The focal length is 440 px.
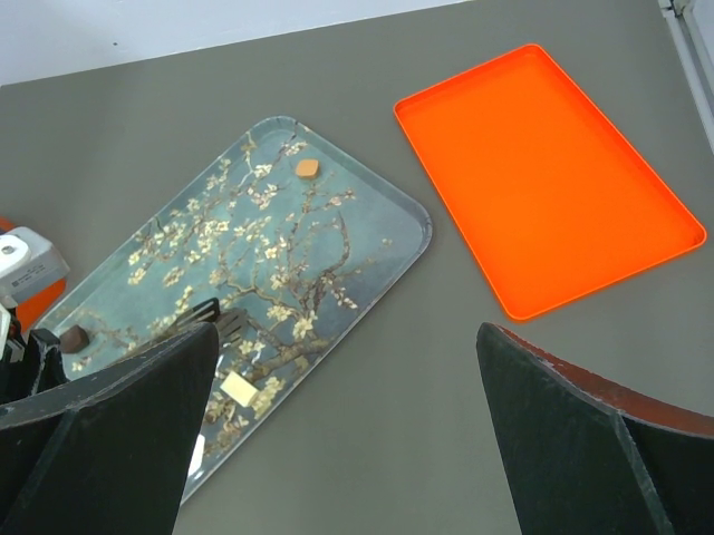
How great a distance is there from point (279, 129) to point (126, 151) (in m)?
0.26

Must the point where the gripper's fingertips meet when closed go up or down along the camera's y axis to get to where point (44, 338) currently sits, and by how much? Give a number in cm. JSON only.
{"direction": "down", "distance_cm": 2.3}

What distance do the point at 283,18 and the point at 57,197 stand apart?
1.453 ft

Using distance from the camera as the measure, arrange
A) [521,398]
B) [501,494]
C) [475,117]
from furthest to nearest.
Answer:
[475,117]
[501,494]
[521,398]

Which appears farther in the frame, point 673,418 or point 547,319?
point 547,319

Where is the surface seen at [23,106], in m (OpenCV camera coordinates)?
(-0.603, -0.299, 0.782)

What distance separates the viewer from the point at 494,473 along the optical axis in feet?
1.23

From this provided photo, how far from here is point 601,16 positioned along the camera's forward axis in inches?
22.04

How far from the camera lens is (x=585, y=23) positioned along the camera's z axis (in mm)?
561

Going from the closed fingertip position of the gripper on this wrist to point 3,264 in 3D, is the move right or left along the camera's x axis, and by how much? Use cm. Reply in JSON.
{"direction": "left", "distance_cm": 20.1}

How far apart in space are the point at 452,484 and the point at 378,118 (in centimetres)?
43.5

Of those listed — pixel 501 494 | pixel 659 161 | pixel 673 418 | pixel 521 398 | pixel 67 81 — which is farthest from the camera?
pixel 67 81

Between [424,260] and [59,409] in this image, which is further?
[424,260]

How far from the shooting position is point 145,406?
0.319ft

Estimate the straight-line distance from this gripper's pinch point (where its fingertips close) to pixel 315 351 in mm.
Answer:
315

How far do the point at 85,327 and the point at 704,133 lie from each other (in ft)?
2.44

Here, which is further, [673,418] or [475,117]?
[475,117]

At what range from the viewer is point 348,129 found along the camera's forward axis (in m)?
0.58

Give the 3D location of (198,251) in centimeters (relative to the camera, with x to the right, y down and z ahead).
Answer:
(-19.8, -2.5, 54.4)

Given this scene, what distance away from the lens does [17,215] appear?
2.167ft

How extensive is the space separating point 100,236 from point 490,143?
0.53m

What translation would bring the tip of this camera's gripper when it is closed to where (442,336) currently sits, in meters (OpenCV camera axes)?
(0.089, 0.044, 0.285)

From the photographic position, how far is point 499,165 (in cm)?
50.2

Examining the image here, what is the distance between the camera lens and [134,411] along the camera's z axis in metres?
0.09

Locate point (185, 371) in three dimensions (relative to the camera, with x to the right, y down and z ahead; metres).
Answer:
(-0.047, 0.028, 0.120)

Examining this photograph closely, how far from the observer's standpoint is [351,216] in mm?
513

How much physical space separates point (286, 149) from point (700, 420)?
56.5cm
